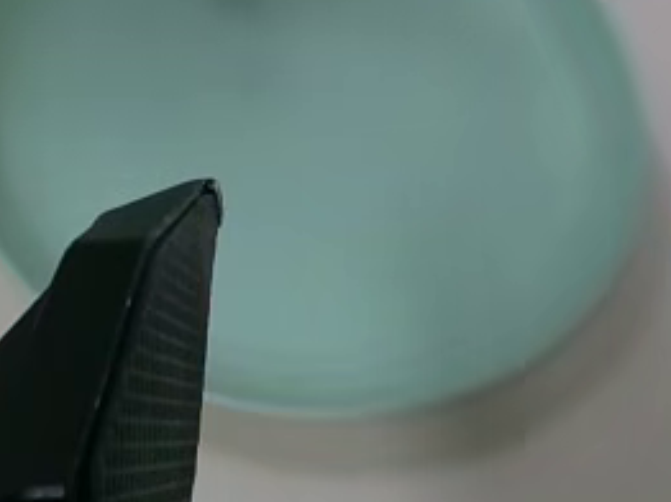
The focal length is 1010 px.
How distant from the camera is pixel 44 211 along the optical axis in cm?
25.3

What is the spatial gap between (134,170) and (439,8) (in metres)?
0.11

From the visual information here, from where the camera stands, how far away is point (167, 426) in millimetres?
82

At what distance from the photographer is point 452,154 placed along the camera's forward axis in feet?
0.93

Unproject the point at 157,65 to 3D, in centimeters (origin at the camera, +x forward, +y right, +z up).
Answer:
(28.4, -5.0, 5.3)

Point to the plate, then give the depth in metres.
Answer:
[313, 129], 0.281 metres

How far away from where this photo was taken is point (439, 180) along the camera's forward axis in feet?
0.91

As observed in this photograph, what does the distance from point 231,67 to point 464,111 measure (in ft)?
0.22

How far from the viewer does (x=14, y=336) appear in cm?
7.4

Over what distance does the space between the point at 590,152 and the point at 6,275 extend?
164 millimetres

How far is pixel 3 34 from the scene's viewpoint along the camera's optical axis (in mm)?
277

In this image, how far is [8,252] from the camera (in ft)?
0.80

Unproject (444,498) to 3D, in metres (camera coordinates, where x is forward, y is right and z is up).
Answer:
(0.237, 0.025, -0.055)

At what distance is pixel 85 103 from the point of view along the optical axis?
27.3cm

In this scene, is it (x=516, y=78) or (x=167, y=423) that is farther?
(x=516, y=78)

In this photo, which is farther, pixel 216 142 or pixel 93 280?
pixel 216 142

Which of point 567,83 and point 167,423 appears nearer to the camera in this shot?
point 167,423

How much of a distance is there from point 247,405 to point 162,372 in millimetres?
160
